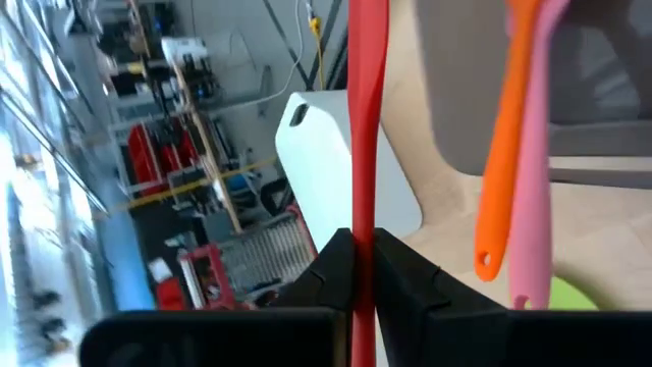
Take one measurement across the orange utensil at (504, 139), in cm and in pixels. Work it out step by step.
Physical size ~ 1.2 cm
Edge pixels: (493, 138), (520, 141)
Size in pixels = sqrt((520 - 493)**2 + (141 - 138)**2) = 27 px
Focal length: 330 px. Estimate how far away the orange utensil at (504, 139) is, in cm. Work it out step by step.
Distance from the camera = focal length * physical size / size in pixels = 330 * 1.2 / 27 = 14.7 cm
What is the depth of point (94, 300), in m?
3.68
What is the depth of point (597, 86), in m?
0.19
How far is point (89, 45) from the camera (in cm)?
430.1
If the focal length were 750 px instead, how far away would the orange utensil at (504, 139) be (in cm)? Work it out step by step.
Distance from the camera = focal length * physical size / size in pixels = 750 * 1.2 / 27 = 33.3 cm
